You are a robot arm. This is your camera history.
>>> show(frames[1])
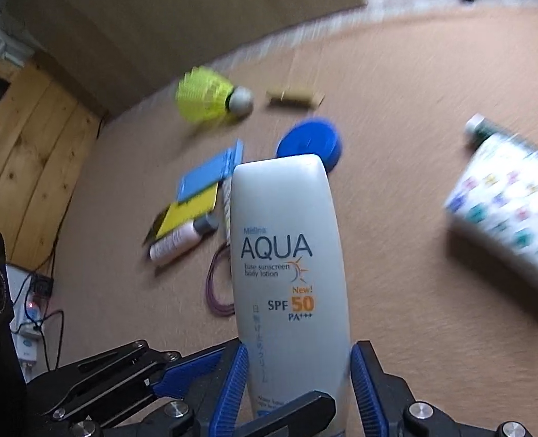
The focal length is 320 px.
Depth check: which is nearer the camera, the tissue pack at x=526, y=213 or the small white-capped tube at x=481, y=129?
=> The tissue pack
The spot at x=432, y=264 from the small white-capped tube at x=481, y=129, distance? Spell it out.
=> Nine centimetres
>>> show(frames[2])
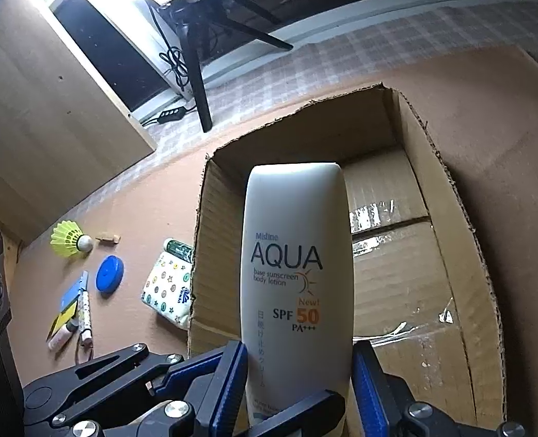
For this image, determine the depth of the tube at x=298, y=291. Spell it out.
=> Eleven centimetres
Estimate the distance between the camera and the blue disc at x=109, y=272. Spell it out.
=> Thirty-seven centimetres
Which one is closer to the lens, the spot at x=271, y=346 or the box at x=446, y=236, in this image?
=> The spot at x=271, y=346
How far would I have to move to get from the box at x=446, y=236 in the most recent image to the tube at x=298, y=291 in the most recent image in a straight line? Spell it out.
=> Thirteen centimetres
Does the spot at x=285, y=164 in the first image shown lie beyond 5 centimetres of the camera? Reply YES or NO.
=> YES
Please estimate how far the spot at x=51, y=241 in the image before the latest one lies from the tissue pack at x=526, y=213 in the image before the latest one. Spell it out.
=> Seventy-five centimetres
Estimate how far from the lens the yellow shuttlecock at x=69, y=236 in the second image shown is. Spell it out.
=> Forty-five centimetres
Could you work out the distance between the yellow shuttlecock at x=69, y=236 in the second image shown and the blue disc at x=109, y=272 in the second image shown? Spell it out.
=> Fifteen centimetres
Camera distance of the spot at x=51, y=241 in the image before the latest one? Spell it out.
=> Fifty-eight centimetres
